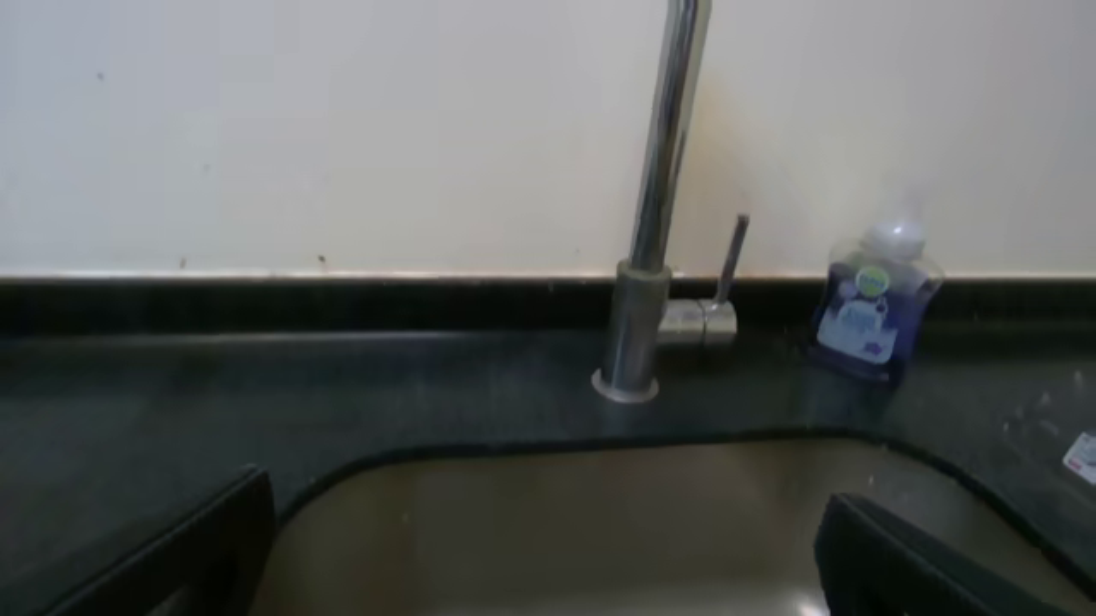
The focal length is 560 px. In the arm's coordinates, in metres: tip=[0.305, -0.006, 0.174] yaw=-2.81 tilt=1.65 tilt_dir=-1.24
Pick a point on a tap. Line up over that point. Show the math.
Tap: pixel (660, 171)
Where the gripper would land: below the picture
Gap right in the picture ≈ 0.047 m
Gap up in the picture ≈ 0.248 m
Picture right, in the arm's axes = (cos(yaw), sin(yaw)) = (cos(-2.81), sin(-2.81)) = (-0.946, -0.326)
Picture up, in the arm's axes = (-sin(yaw), cos(yaw)) = (0.326, -0.946)
Move = gap right × picture right + gap up × picture up = 0.047 × (-0.946, -0.326) + 0.248 × (0.326, -0.946) = (0.036, -0.250) m
New position = tip + move = (0.305, -0.006) + (0.036, -0.250) = (0.341, -0.256) m
Length of the move = √(0.036² + (-0.250)²) = 0.253 m
Already lined up (within 0.02 m)? 0.253 ≥ 0.02, so no
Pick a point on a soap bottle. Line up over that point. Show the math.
Soap bottle: pixel (875, 300)
Where the gripper would land: below the picture
Gap right in the picture ≈ 0.216 m
Gap up in the picture ≈ 0.292 m
Picture right, in the arm's axes = (cos(yaw), sin(yaw)) = (cos(-2.81), sin(-2.81)) = (-0.946, -0.326)
Picture up, in the arm's axes = (-sin(yaw), cos(yaw)) = (0.326, -0.946)
Move = gap right × picture right + gap up × picture up = 0.216 × (-0.946, -0.326) + 0.292 × (0.326, -0.946) = (-0.109, -0.347) m
New position = tip + move = (0.305, -0.006) + (-0.109, -0.347) = (0.196, -0.353) m
Length of the move = √((-0.109)² + (-0.347)²) = 0.364 m
Already lined up (within 0.02 m)? 0.364 ≥ 0.02, so no
